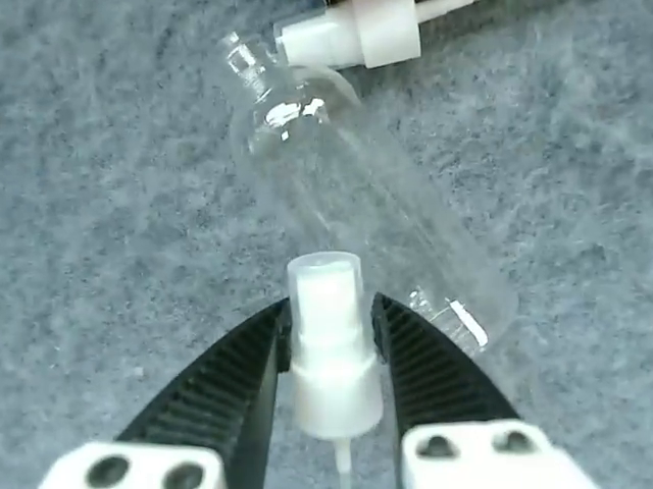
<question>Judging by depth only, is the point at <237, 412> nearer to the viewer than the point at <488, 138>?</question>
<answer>Yes.</answer>
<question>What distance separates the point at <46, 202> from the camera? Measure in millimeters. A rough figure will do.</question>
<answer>~168 mm.</answer>
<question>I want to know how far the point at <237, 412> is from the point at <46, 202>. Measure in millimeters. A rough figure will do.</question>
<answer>~125 mm.</answer>
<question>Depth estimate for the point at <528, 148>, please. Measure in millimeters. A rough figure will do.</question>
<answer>~148 mm.</answer>
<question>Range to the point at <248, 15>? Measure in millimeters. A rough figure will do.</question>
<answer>~149 mm.</answer>
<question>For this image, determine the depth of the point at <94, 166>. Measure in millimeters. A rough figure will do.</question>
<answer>~164 mm.</answer>
